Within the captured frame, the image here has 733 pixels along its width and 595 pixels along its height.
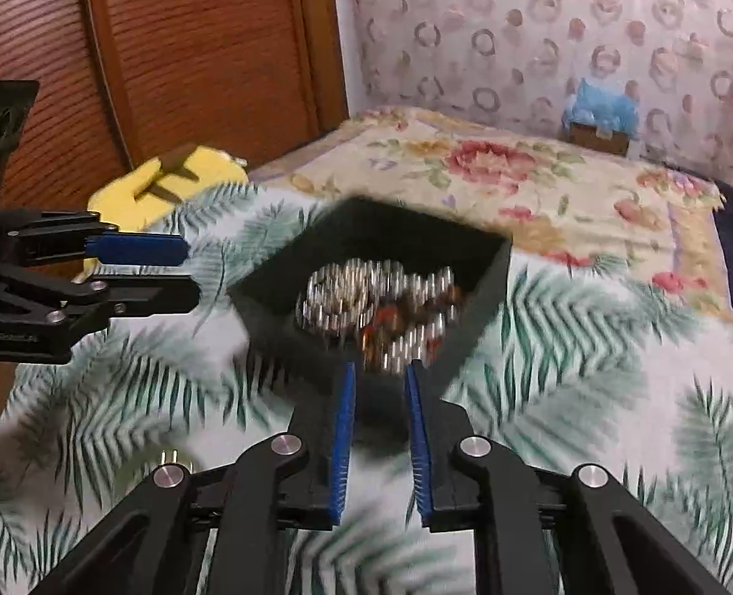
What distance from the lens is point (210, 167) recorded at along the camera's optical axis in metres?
0.705

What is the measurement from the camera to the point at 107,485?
0.603 feet

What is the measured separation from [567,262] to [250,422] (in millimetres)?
678

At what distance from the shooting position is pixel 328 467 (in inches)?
3.04

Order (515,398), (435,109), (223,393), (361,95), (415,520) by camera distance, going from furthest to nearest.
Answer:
(361,95) > (435,109) > (223,393) > (515,398) > (415,520)

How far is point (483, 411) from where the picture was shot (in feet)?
0.664

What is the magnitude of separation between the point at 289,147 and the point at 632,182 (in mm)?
1144

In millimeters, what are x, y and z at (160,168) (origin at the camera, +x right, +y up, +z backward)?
(-415, 252, -658)

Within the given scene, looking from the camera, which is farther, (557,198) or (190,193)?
(557,198)

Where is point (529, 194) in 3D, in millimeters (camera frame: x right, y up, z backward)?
(426, 267, -911)

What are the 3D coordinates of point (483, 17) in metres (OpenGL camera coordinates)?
(0.584, 1.411, -1.490)

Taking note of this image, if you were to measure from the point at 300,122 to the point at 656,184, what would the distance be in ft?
3.995

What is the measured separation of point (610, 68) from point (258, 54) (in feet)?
5.254

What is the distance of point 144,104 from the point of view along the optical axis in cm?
75.3

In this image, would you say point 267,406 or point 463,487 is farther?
point 267,406

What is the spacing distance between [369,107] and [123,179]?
6.369ft

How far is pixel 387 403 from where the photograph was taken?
17.5 centimetres

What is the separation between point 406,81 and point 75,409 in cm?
224.3

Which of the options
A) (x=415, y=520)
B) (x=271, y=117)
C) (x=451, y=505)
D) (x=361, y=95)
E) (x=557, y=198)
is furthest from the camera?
(x=361, y=95)

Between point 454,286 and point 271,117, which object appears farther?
point 271,117

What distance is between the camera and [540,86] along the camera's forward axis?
5.225 ft

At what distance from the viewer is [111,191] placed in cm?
59.1

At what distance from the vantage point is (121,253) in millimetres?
182
